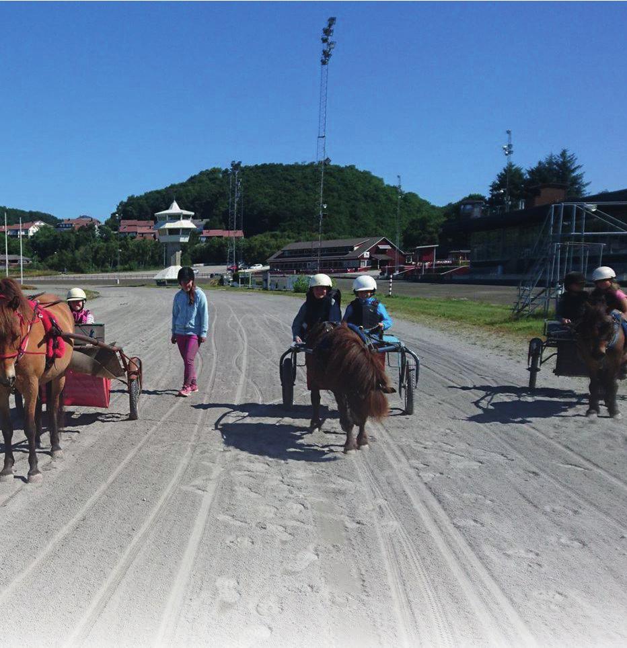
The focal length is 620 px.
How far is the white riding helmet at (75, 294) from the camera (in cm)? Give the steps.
Endpoints: (66, 296), (86, 296)
True size ≈ 25.8 cm
Size in the image = 86 − 66 = 20 px
Depth = focal length × true size ÷ size in the image = 620 × 25.8 ÷ 20 = 799.8 cm
